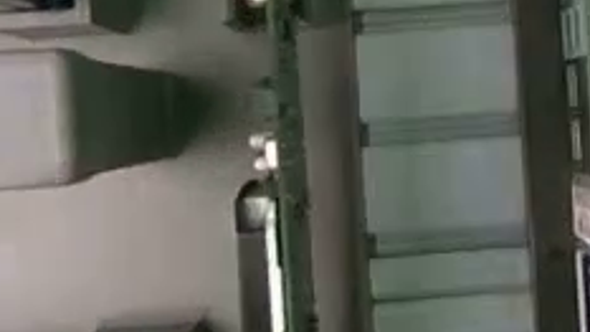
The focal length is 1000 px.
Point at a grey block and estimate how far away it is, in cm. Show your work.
Location: (34, 117)
Endpoints: (62, 48), (70, 180)
Apparent span = sqrt((70 - 62)^2 + (180 - 48)^2) = 132 px
True span ≈ 2.8 cm
Distance = focal length * true span / apparent span = 1000 * 2.8 / 132 = 21.2 cm
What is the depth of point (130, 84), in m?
0.274
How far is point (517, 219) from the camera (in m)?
0.354
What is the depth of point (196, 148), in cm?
34.8
